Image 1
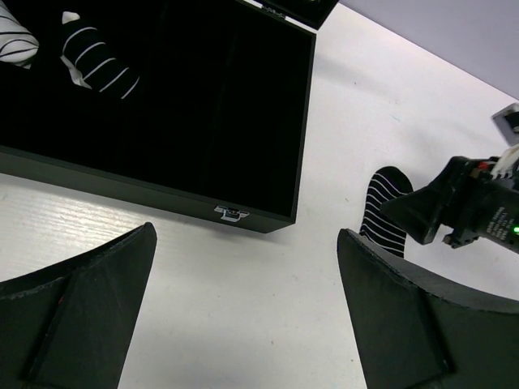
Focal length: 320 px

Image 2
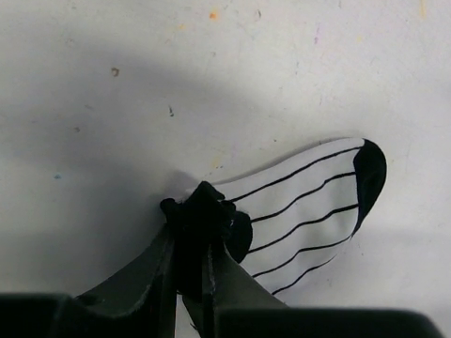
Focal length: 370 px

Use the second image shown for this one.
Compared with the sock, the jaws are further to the left in the image.
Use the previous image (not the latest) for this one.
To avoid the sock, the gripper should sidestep right.
